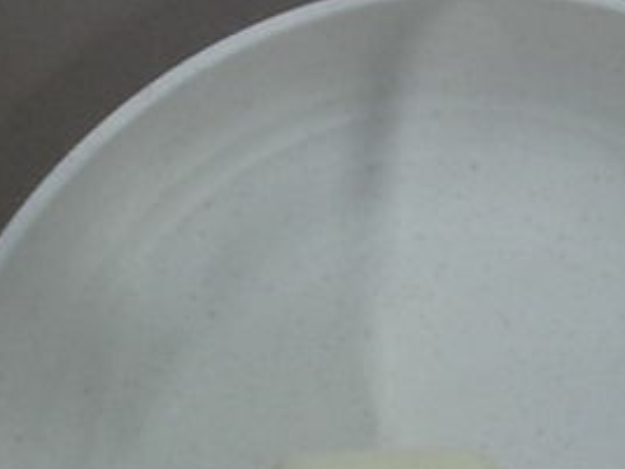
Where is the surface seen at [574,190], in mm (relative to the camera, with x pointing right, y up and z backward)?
(51, 9, -209)

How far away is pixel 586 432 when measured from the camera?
0.679 ft

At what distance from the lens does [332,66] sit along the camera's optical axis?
19.0 centimetres

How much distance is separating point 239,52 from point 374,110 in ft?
0.10

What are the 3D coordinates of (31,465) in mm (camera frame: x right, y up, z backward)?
(-46, -38, -181)

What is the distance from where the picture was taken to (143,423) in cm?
19.2

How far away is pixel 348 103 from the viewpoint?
19.6 centimetres

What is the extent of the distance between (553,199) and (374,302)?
0.133 ft

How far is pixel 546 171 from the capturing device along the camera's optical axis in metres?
0.21

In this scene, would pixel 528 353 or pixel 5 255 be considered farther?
pixel 528 353

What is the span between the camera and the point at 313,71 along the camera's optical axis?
189 millimetres

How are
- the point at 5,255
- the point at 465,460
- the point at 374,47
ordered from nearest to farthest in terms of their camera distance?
1. the point at 465,460
2. the point at 5,255
3. the point at 374,47

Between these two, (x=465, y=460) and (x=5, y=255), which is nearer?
(x=465, y=460)

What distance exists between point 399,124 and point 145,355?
0.06 metres

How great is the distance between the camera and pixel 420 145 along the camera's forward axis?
0.20m

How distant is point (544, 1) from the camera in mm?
190

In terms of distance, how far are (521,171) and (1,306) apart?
0.323 feet

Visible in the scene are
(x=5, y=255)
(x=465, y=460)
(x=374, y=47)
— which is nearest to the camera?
(x=465, y=460)

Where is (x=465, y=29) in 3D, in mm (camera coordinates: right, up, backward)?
(27, 37, -193)

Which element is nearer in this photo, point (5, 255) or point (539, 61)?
point (5, 255)

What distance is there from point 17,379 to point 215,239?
41mm

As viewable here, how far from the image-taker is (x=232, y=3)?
20.9 centimetres
